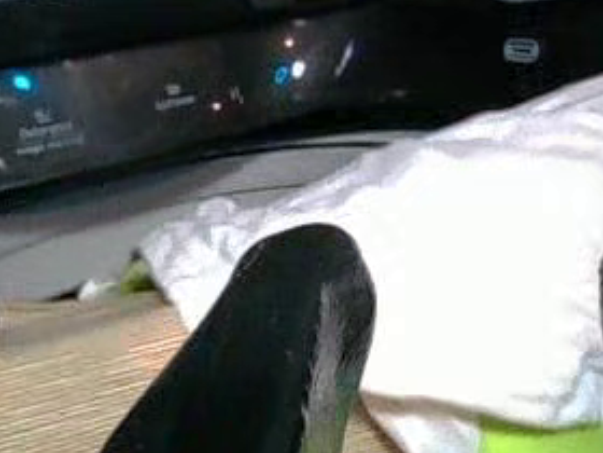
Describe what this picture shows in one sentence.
A close-up view shows a black, rounded gripper finger in front of a bright white, crumpled, fabric-like item on a tan ribbed surface, with a dark panel bearing small lights and markings behind.
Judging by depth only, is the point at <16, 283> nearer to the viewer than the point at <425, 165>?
No
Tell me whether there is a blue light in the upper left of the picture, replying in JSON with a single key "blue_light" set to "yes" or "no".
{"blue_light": "yes"}
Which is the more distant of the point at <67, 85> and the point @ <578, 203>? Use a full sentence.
Between the point at <67, 85> and the point @ <578, 203>, the more distant from the lens is the point at <67, 85>.
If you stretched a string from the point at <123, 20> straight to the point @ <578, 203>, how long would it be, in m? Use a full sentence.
A string stretched from the point at <123, 20> to the point @ <578, 203> would measure 0.436 metres.
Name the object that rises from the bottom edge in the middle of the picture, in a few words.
a black gripper finger
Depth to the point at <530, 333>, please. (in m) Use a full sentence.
The camera sees the point at <530, 333> at a depth of 0.235 metres.
